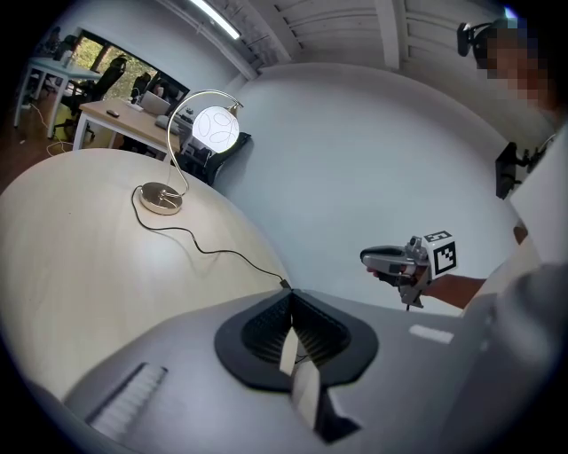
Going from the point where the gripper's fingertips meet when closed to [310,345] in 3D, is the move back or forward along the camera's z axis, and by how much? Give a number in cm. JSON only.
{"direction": "back", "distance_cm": 3.0}

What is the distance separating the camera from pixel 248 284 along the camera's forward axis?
0.400 metres

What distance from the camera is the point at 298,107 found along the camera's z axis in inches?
48.09

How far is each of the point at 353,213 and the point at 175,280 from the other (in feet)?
3.100

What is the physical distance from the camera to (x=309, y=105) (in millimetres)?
1159

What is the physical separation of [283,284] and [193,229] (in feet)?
1.261

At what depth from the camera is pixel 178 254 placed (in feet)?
0.969

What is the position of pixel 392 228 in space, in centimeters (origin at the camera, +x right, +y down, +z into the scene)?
(66.3, 1.2, 70.6)

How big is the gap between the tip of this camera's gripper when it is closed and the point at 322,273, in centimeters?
84.9

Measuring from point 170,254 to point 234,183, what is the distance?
4.508 ft

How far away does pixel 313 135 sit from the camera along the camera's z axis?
107.3 centimetres

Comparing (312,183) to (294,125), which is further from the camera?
(294,125)

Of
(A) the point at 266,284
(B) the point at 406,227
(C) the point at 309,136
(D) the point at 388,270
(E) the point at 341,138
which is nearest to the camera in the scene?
(D) the point at 388,270

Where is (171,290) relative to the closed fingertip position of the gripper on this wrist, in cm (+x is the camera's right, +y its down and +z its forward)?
(-24.9, 8.3, 10.8)

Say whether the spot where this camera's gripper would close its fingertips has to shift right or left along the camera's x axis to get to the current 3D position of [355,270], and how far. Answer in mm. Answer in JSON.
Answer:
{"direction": "right", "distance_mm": 436}

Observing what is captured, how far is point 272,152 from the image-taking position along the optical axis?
127.4 cm

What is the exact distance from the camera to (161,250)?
261mm

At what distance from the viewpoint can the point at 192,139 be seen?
2.207 m

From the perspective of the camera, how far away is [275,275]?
1.774ft

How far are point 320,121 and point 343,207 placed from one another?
0.883m

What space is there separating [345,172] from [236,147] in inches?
51.04

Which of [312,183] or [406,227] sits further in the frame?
[312,183]

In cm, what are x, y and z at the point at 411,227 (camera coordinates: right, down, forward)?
(77.1, 0.6, 64.8)

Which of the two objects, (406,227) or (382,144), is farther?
(382,144)

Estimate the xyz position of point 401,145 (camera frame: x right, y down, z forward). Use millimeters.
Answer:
(845, -590, 710)

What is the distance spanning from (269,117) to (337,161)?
46.27 inches

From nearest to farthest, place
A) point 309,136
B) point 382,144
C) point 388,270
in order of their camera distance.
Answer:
1. point 388,270
2. point 382,144
3. point 309,136
